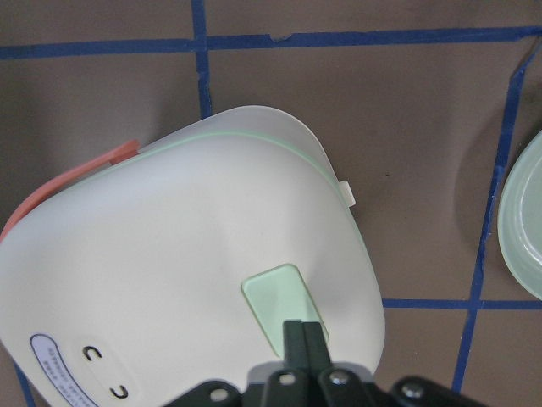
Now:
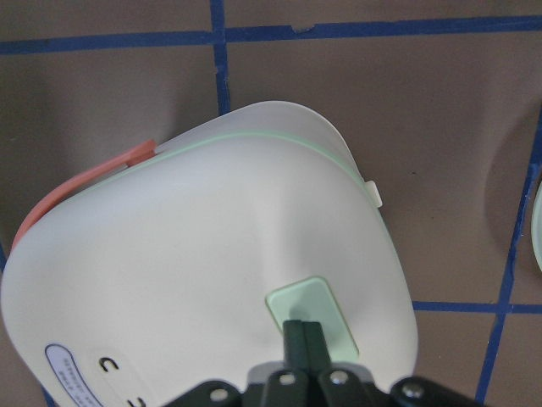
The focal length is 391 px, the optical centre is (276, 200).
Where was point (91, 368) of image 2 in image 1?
[75, 357]
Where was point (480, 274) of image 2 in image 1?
[452, 271]
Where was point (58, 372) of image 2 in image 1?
[43, 362]
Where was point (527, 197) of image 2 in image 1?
[493, 197]
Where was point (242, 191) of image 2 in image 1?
[218, 185]
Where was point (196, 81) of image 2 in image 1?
[179, 87]
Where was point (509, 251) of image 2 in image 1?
[478, 249]
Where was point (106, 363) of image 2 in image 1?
[89, 352]
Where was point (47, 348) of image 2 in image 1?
[32, 338]
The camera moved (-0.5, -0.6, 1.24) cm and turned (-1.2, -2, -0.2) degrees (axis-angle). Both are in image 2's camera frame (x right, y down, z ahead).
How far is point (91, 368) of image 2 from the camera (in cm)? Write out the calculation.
Match in image 1: (75, 357)
Lens distortion: small
Without the rotation = (75, 357) rotated by (1.2, 2, 0.2) degrees = (93, 344)
Disparity in y = 344 - 368 = -24 px
Pixels from centre = 344 - 200 = 144 px
Depth = (focal length × move down - pixels from centre × move ahead) / disparity = (391 × (-0.6) - 144 × 1.24) / (-24) = (-234.6 - 178.56) / (-24) = -413.16 / (-24) = 17.2 cm
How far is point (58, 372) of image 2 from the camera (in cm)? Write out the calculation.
Match in image 1: (43, 362)
Lens distortion: small
Without the rotation = (43, 362) rotated by (1.2, 2, 0.2) degrees = (62, 349)
Disparity in y = 349 - 372 = -23 px
Pixels from centre = 349 - 200 = 149 px
Depth = (focal length × move down - pixels from centre × move ahead) / disparity = (391 × (-0.6) - 149 × 1.24) / (-23) = (-234.6 - 184.76) / (-23) = -419.36 / (-23) = 18.2 cm
